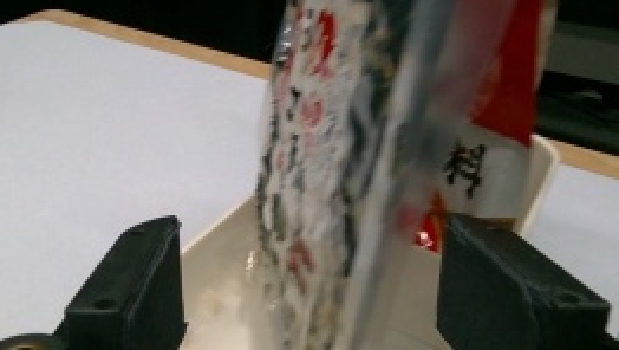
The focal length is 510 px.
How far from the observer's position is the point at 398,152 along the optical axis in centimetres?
12.8

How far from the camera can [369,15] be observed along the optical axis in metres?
0.14

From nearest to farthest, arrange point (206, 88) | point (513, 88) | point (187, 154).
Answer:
point (513, 88), point (187, 154), point (206, 88)

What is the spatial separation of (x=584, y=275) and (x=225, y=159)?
0.27m

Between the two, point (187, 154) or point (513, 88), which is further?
point (187, 154)

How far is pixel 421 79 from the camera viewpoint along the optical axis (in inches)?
4.88

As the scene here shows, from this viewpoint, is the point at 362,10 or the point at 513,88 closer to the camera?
the point at 362,10

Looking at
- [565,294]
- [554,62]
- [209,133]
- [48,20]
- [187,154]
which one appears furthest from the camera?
[554,62]

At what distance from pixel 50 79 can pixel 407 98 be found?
1.653 ft

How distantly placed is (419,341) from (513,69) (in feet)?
0.49

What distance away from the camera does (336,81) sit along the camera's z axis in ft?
0.54

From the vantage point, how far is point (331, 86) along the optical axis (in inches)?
6.59

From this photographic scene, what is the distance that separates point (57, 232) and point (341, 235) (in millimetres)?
259

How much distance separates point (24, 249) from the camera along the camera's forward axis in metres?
0.32

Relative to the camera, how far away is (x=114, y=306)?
0.07 metres

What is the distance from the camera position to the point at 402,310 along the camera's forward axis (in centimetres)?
27.8

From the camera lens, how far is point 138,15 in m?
1.66

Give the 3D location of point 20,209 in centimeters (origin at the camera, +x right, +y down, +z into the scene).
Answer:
(-20.9, 2.4, 35.3)

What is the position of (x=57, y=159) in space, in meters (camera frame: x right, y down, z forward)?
(-0.206, -0.013, 0.407)

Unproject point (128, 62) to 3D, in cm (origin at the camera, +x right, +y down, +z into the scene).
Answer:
(-20.3, -12.5, 57.0)

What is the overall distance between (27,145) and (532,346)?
446 mm

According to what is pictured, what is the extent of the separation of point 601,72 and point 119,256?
1830mm

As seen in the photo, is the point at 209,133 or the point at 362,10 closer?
the point at 362,10
